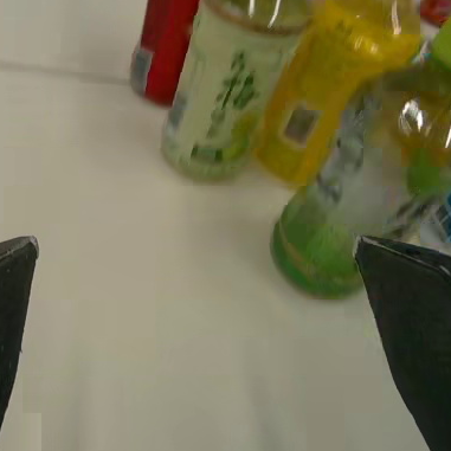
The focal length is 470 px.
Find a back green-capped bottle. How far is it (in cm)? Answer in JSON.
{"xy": [253, 14], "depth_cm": 23.2}
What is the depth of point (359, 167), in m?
0.207
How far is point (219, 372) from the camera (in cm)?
22.8
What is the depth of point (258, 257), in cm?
28.2
